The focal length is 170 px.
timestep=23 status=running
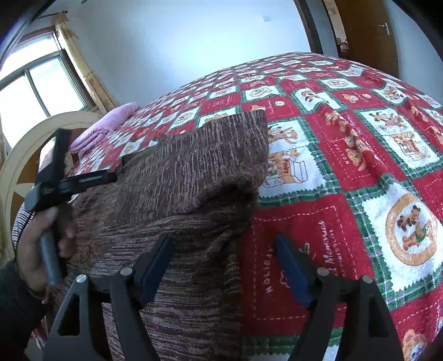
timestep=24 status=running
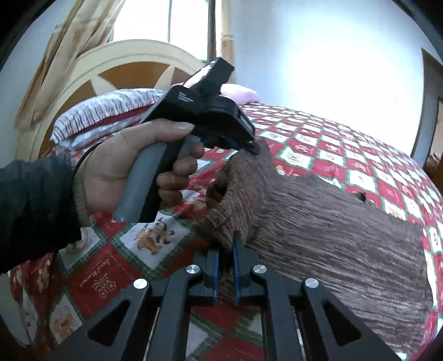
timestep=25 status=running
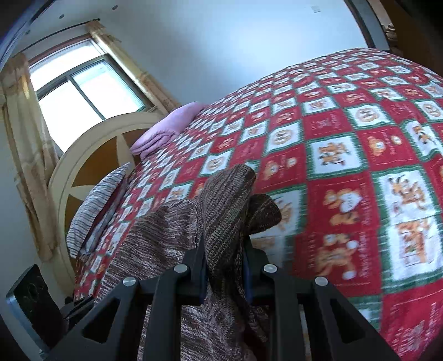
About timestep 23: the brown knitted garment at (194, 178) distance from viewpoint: 176mm
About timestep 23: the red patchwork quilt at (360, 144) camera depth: 124mm
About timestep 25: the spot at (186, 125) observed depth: 1086mm
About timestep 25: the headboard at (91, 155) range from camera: 993mm
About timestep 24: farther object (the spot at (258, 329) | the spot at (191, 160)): the spot at (191, 160)
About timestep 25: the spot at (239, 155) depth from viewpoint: 393mm
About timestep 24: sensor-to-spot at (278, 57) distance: 1515mm
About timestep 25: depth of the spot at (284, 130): 342mm
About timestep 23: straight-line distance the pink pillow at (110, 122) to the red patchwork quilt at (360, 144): 1264mm
